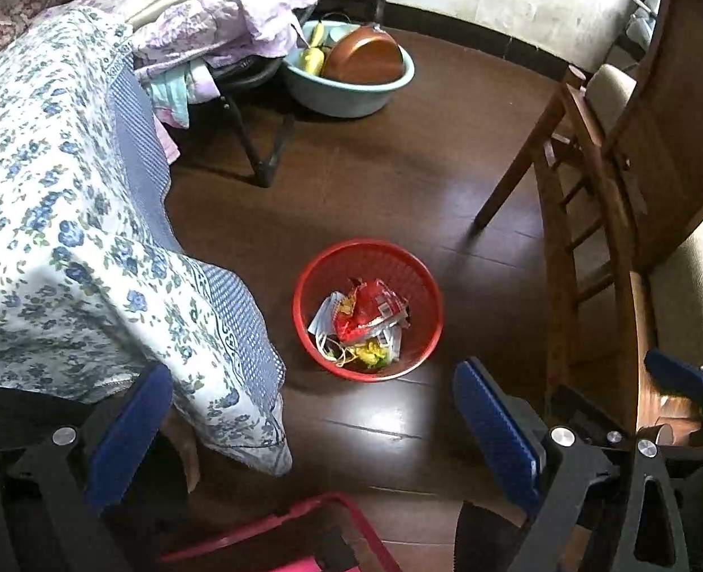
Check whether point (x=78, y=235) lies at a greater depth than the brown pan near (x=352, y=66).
No
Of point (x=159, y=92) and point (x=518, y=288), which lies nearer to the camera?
Point (x=159, y=92)
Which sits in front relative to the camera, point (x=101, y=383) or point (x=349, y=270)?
Point (x=101, y=383)
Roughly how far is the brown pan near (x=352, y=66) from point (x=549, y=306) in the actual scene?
686 millimetres
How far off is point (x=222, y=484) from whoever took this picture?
497 millimetres
